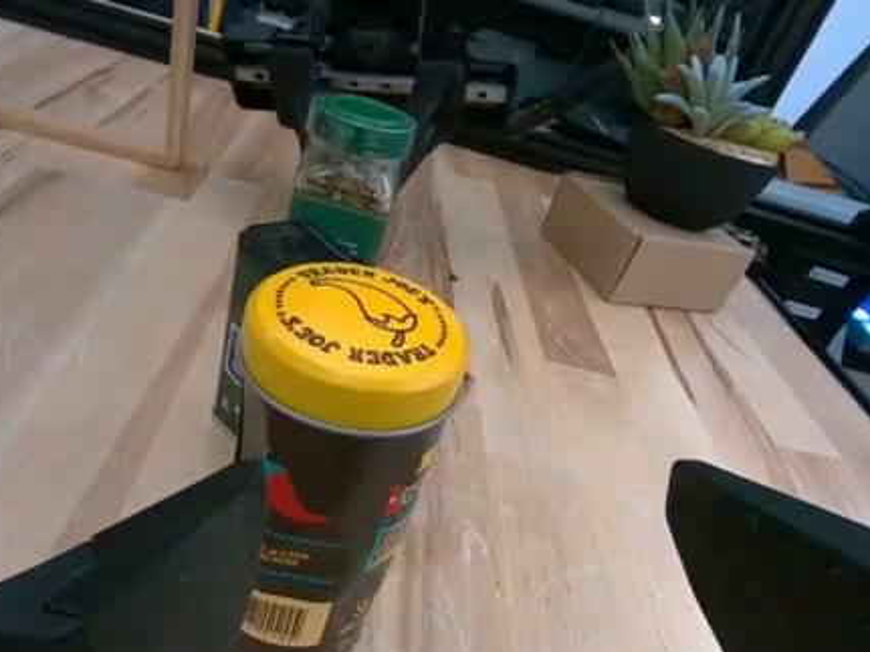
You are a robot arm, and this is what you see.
the yellow lid depth along approach from the jaw tips - 3.2 cm
the yellow lid lateral offset from jaws - left: 1.9 cm
Hand cam up/down from the tool axis for the yellow lid - up
